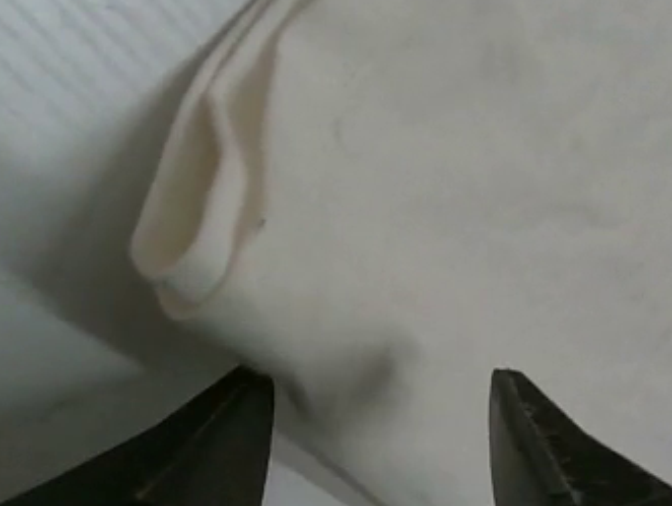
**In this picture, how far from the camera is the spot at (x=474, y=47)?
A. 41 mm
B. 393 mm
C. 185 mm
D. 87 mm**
C

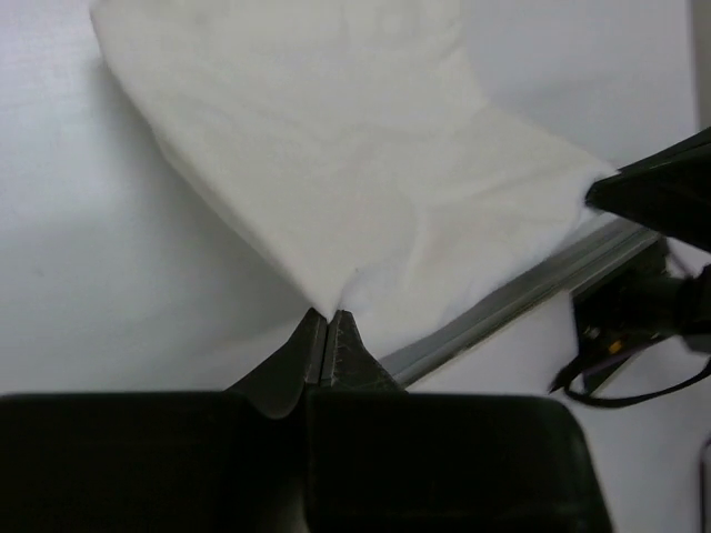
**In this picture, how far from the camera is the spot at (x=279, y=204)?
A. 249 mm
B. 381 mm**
A

